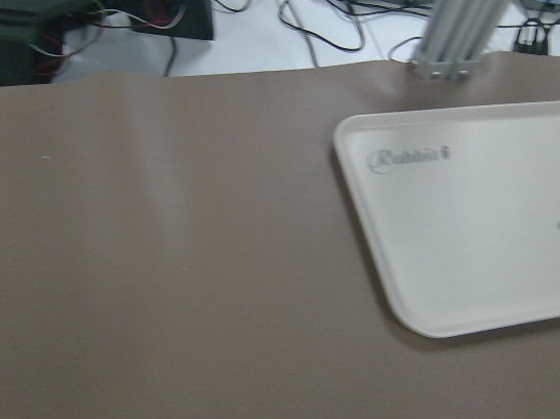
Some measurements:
### How far does the point at (16, 212) lie from the point of view of this shot?
[A] 15 inches [B] 8 inches [C] 28 inches [D] 54 inches
A

### How far does the point at (182, 126) lie from the point of view of this shot?
[A] 12 inches [B] 6 inches [C] 9 inches [D] 18 inches
D

### How far does the point at (420, 405) lie from the point of view of this shot?
[A] 8 inches [B] 13 inches
B

### How far does the point at (558, 119) lie from the point of view of this shot?
[A] 20 inches [B] 176 inches [C] 86 inches [D] 42 inches
A

